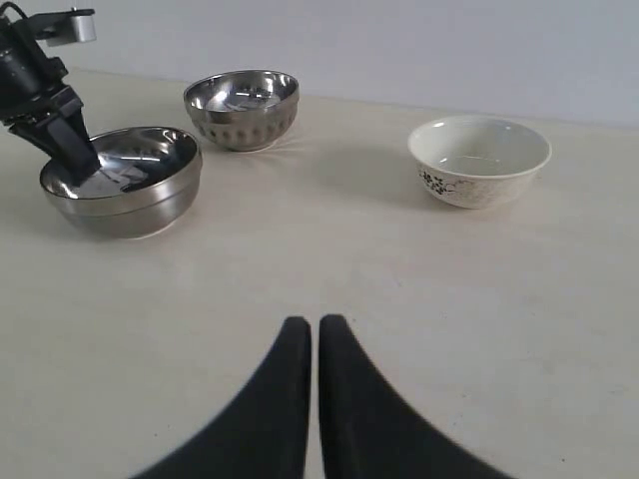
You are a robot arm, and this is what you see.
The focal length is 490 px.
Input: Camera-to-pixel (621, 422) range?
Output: It's roughly 28.3 cm from the lens.
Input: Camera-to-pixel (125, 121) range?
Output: It's roughly 69.1 cm from the lens.
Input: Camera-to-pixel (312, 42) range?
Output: It's roughly 68.1 cm from the lens.
